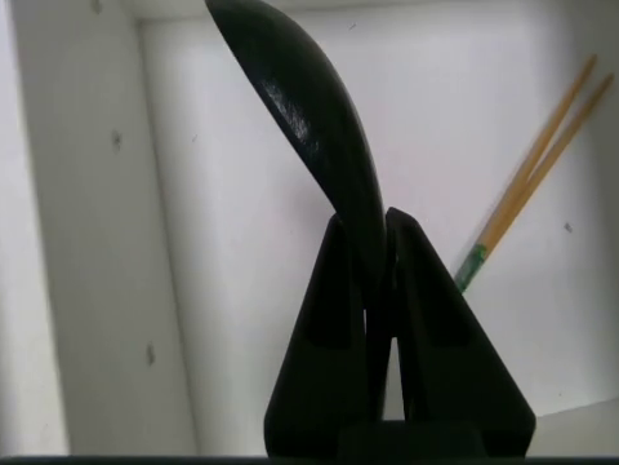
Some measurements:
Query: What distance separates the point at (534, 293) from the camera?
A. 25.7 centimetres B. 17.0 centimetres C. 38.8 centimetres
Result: A
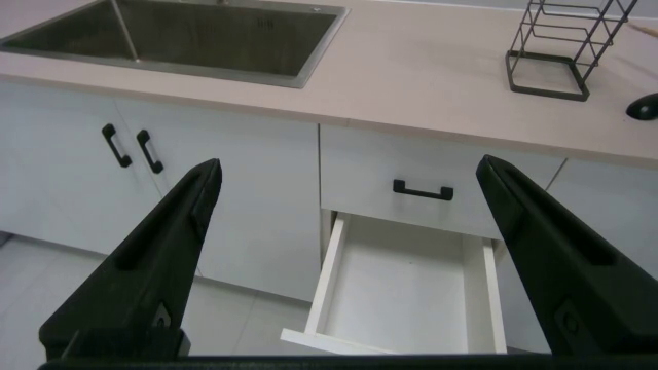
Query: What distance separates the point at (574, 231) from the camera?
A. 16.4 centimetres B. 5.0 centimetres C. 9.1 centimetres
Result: C
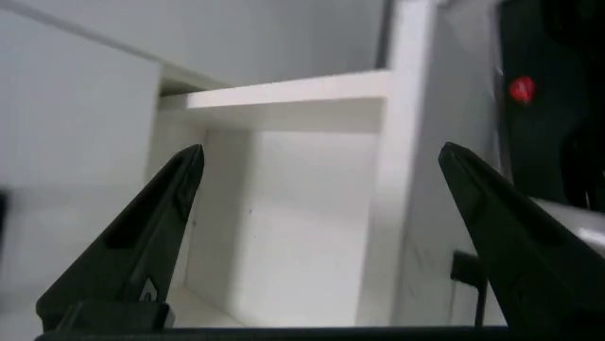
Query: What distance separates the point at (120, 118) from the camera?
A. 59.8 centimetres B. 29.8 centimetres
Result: B
